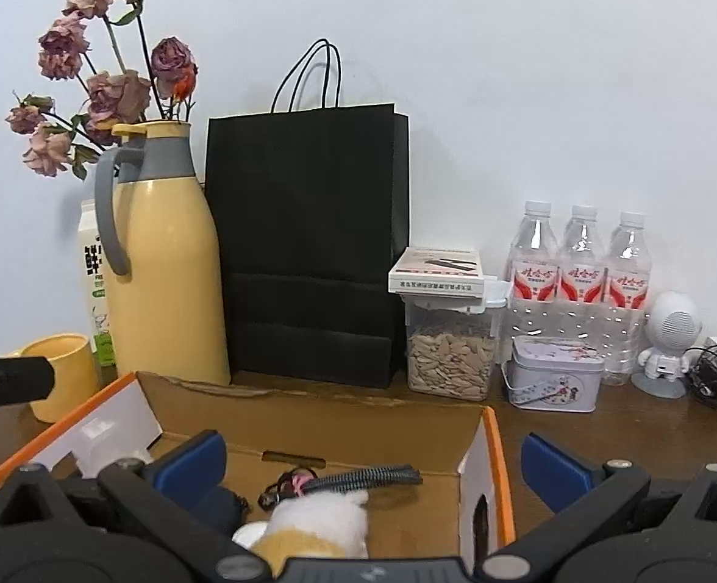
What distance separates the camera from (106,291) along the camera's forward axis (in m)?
0.449

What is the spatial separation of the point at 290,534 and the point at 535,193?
50.3 centimetres

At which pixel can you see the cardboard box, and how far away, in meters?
[313, 414], 0.367 meters

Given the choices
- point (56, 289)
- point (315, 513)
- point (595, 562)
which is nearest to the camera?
point (595, 562)

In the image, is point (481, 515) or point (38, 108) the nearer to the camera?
point (481, 515)

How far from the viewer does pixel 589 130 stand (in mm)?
510

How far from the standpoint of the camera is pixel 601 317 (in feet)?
1.669

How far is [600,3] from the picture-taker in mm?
458

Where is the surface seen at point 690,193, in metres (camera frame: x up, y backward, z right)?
(0.144, -0.486, 0.448)

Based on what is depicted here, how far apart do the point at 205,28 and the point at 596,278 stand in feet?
2.228

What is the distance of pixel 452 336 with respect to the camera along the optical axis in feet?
1.598

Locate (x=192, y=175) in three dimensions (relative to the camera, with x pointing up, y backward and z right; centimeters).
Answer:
(12.9, -46.4, -18.2)

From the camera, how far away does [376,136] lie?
0.469 m

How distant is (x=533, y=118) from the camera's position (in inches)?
20.79

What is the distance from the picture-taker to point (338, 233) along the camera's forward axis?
51.2 centimetres

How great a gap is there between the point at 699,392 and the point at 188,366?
64.4cm

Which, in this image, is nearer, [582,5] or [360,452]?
[360,452]

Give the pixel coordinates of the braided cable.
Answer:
[355,478]
